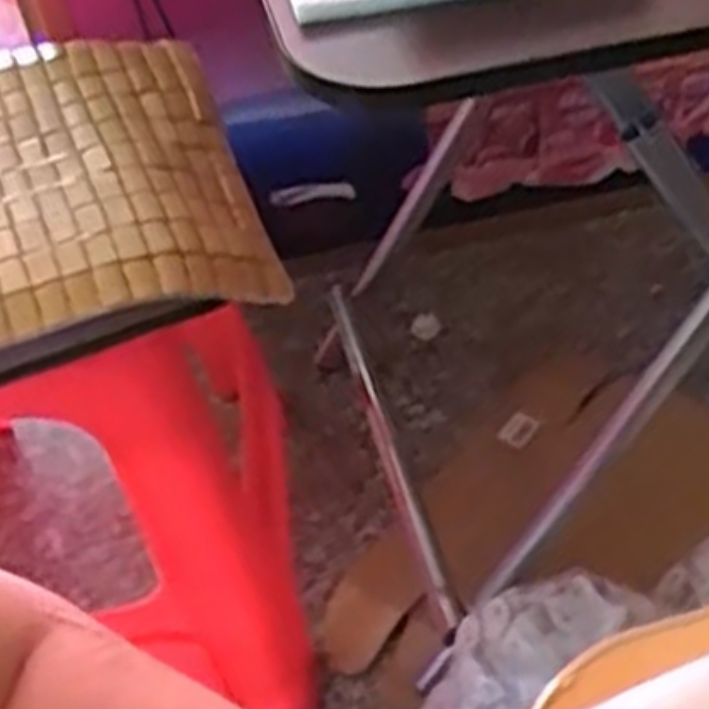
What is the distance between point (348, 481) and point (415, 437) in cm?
8.7

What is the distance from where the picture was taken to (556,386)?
130.6 centimetres

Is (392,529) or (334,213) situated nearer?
(392,529)

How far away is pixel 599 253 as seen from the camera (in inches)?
56.18

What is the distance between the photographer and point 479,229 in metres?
1.422

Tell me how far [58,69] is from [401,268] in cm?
54.0

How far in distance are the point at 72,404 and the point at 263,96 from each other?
1.748 feet

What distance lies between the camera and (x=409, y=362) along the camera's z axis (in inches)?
53.30

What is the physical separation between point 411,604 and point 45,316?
491mm

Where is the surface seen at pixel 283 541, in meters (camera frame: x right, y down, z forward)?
(-0.063, 0.174, 1.188)

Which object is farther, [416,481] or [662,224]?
[662,224]

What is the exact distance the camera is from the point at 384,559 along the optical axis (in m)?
1.177

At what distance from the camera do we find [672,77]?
4.436ft

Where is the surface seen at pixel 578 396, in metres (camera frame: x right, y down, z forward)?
(0.237, 0.044, 1.292)

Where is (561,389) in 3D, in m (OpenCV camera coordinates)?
(0.220, 0.037, 1.301)

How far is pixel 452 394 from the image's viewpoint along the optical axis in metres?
1.340

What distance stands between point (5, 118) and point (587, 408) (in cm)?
64.4

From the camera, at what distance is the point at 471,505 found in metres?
1.269

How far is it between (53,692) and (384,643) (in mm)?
911

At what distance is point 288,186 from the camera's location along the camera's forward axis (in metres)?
1.367
